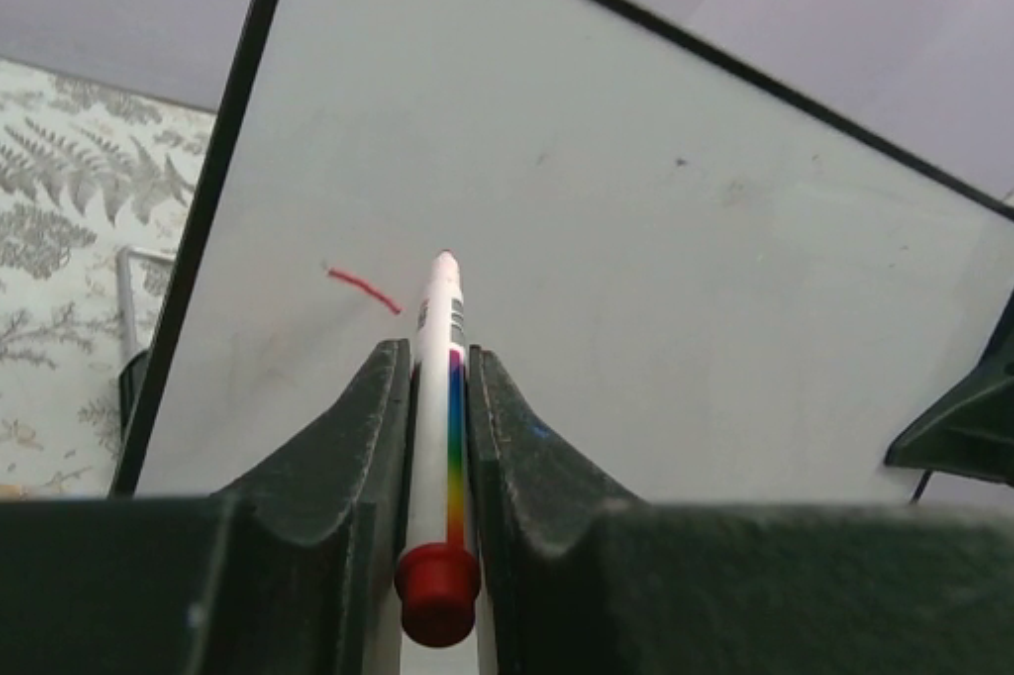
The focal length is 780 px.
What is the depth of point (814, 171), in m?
0.31
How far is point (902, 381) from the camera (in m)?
0.38
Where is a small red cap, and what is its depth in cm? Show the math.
Pixel: (438, 575)
Edge pixels: (437, 543), (437, 646)
Apparent size = 646 - 543 = 103 px
Physical size ≈ 1.1 cm
Depth = focal length · physical size / apparent size = 780 · 1.1 / 103 = 8.3 cm
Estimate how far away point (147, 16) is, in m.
0.60
